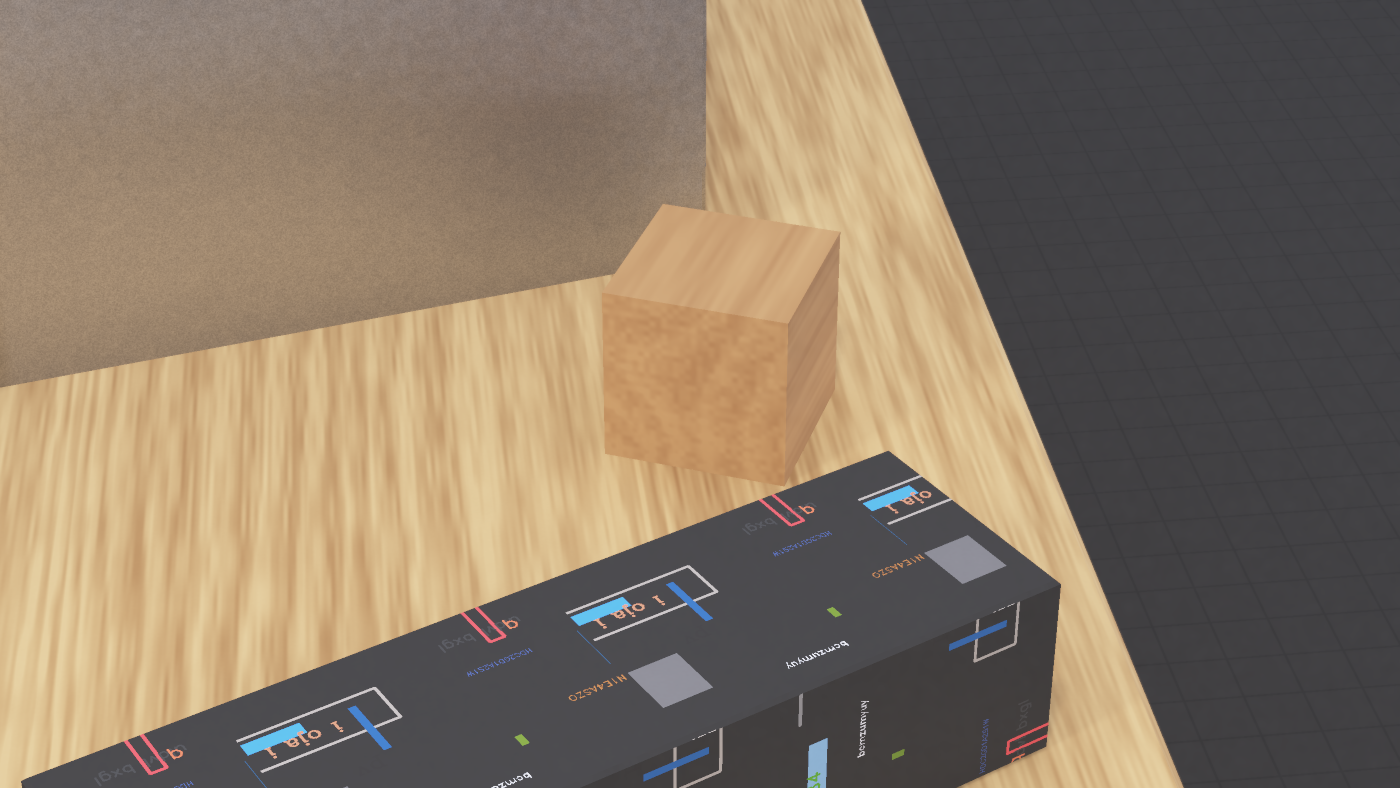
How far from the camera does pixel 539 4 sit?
2.057 ft

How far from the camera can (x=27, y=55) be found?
0.590 metres

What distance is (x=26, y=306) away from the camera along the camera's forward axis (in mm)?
620

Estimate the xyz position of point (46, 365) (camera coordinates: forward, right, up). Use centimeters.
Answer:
(62.9, -14.8, 0.6)

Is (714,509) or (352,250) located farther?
(352,250)

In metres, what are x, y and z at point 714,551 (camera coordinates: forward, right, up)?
(0.508, 0.003, -0.029)

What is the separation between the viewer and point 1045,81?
8.528 ft

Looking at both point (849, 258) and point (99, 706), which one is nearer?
point (99, 706)

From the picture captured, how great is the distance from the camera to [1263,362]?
7.159 feet

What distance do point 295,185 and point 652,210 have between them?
0.089 metres

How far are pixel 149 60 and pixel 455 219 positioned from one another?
8.4 cm

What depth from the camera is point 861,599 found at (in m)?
0.496

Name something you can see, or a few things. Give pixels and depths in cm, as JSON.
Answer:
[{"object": "block", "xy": [720, 343], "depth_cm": 58.1}]

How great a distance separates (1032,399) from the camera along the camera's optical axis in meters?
2.136

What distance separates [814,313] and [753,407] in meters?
0.025

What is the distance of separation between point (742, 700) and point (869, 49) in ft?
1.121

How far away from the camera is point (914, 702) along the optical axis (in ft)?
1.618

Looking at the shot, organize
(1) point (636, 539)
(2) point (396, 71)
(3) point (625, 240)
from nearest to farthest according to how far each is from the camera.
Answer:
1. (1) point (636, 539)
2. (2) point (396, 71)
3. (3) point (625, 240)
